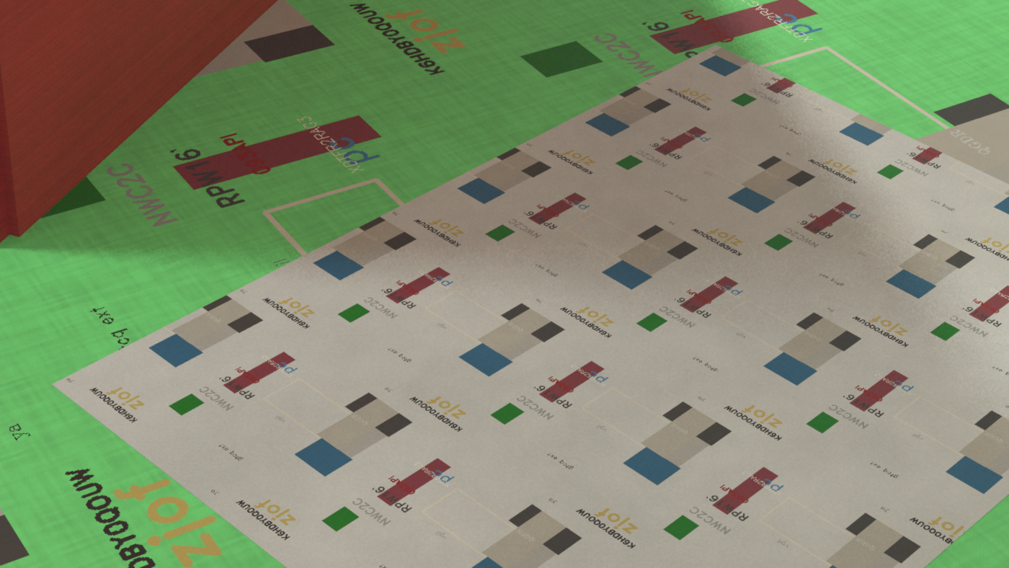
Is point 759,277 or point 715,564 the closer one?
point 715,564

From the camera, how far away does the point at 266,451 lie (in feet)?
1.700

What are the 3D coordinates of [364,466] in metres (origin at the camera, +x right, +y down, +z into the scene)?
(-0.038, 0.049, 0.515)

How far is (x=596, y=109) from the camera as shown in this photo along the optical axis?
67.4 cm

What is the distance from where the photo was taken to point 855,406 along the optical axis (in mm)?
548

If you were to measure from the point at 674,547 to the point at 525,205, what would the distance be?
0.160 meters

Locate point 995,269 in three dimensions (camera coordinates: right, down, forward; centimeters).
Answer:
(15.5, -0.5, 60.8)

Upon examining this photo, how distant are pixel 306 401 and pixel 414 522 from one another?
0.187 feet

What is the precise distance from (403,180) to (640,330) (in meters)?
0.106

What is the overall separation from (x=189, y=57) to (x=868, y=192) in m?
0.237

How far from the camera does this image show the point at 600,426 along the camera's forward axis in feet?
1.754

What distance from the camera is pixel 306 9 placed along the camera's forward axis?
722 millimetres

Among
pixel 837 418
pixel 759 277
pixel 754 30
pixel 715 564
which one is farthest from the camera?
pixel 754 30

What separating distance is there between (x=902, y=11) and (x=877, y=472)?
278 mm

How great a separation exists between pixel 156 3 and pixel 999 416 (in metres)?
0.300

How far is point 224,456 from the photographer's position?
1.691 ft

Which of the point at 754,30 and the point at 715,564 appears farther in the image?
the point at 754,30

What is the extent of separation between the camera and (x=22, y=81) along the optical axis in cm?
57.0

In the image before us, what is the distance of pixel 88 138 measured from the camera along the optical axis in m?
0.616

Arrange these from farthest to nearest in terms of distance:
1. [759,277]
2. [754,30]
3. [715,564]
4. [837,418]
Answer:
[754,30] → [759,277] → [837,418] → [715,564]

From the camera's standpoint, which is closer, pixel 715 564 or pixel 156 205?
pixel 715 564

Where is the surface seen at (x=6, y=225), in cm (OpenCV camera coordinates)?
(-15.2, -1.8, 59.0)

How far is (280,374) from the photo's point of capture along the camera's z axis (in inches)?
21.46
